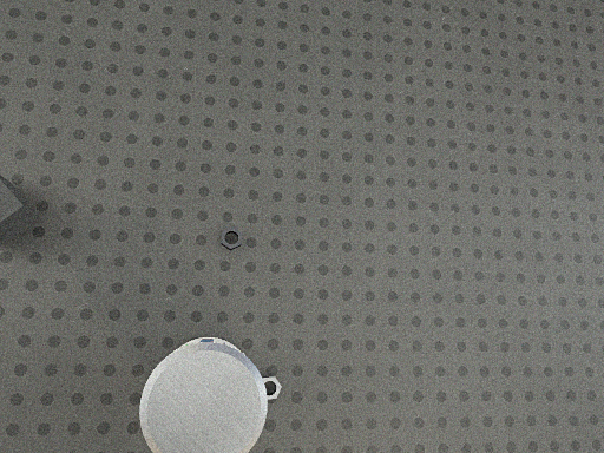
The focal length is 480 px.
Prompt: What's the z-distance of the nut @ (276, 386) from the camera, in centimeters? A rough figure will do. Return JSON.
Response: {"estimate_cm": 37}

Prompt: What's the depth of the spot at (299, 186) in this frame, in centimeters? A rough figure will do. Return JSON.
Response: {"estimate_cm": 41}

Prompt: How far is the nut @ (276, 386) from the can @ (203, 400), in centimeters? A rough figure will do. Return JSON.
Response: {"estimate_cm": 13}

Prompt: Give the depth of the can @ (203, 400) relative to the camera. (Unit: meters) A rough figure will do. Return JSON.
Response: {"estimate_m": 0.25}

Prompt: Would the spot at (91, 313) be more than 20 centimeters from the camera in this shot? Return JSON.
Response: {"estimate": true}

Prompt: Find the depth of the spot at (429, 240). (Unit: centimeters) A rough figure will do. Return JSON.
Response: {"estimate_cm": 43}

